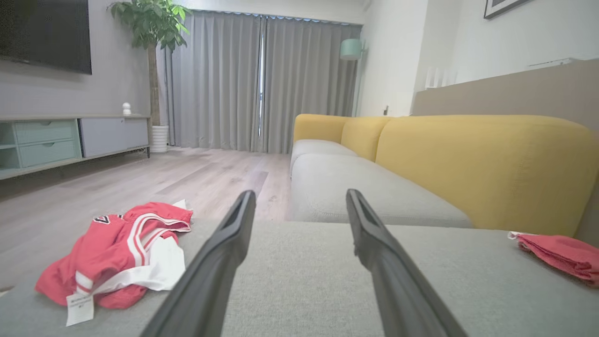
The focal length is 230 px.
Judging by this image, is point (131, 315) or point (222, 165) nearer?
point (131, 315)

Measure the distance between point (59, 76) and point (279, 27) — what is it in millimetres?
2721

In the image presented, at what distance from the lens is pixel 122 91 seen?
2.609 metres

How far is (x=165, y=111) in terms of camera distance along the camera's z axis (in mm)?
3590

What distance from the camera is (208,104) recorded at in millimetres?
3601

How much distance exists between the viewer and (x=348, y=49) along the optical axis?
302.7cm

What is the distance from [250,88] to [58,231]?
305.3 centimetres

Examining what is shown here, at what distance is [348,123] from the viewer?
263.4cm

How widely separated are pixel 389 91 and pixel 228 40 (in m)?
2.556

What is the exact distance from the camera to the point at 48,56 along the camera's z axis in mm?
1655

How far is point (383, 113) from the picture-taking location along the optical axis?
2.465 metres

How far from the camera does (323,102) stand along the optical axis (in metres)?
3.669

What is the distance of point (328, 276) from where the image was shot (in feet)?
1.059

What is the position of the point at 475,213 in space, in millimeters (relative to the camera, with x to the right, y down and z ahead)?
(606, 121, 775)

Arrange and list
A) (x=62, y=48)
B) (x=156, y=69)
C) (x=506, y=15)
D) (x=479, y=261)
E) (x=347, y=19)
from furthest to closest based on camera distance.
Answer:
(x=347, y=19) → (x=156, y=69) → (x=62, y=48) → (x=506, y=15) → (x=479, y=261)

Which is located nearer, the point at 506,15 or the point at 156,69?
the point at 506,15

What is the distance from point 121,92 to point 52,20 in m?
0.992

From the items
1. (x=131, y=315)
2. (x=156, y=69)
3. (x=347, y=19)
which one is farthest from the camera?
(x=347, y=19)

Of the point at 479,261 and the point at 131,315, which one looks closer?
the point at 131,315

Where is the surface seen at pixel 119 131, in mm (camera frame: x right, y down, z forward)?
(-1744, -459, 2168)

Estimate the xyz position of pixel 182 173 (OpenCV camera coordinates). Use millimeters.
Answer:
(-1110, -45, 2155)

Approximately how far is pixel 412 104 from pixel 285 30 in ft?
8.221

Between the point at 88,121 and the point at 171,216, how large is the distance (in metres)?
2.055
